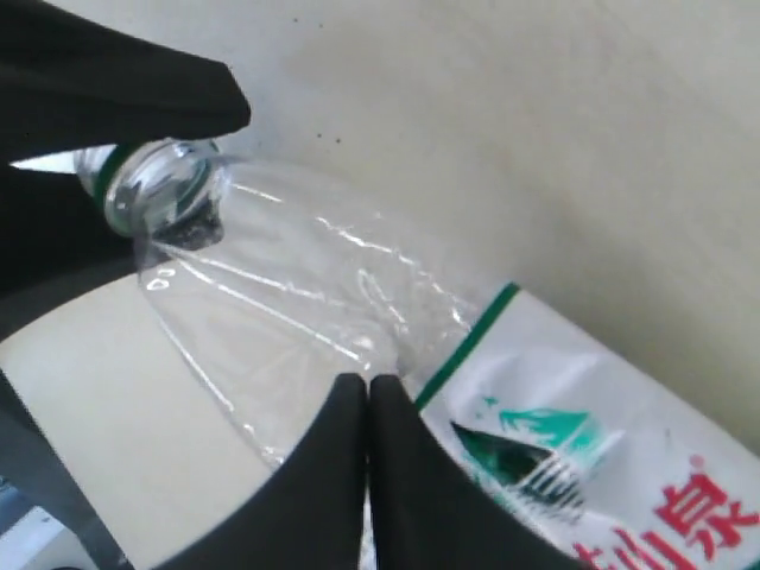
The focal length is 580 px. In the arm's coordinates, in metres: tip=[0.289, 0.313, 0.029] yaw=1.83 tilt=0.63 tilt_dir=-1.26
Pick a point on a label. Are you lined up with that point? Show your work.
Label: pixel (570, 463)
Going straight down, the gripper lands at: (446, 353)
Gap right in the image ≈ 0.038 m
Gap up in the image ≈ 0.006 m (as if seen from straight overhead; perspective puts the point's pixel below the landing spot)
Image right, in the arm's axes = (cos(yaw), sin(yaw)) = (cos(1.83), sin(1.83)) = (-0.256, 0.967)
Image up, in the arm's axes = (-sin(yaw), cos(yaw)) = (-0.967, -0.256)
Move = gap right × image right + gap up × image up = 0.038 × (-0.256, 0.967) + 0.006 × (-0.967, -0.256) = (-0.016, 0.035) m
Goal = tip + move = (0.289, 0.313) + (-0.016, 0.035) = (0.273, 0.348) m
Distance to move = √((-0.016)² + 0.035²) = 0.038 m
Lined up (within 0.02 m)? 0.038 ≥ 0.02, so no
